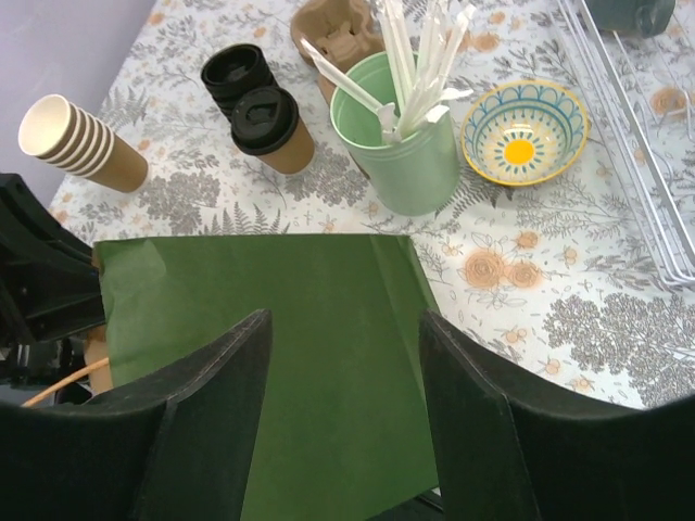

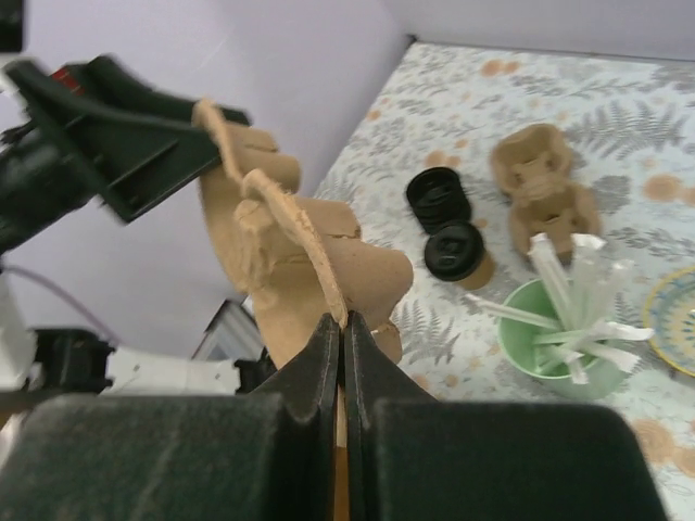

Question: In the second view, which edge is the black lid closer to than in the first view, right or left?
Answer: right

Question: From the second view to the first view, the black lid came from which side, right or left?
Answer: right

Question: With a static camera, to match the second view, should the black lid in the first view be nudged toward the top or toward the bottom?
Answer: toward the bottom

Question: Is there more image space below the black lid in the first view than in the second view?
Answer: yes

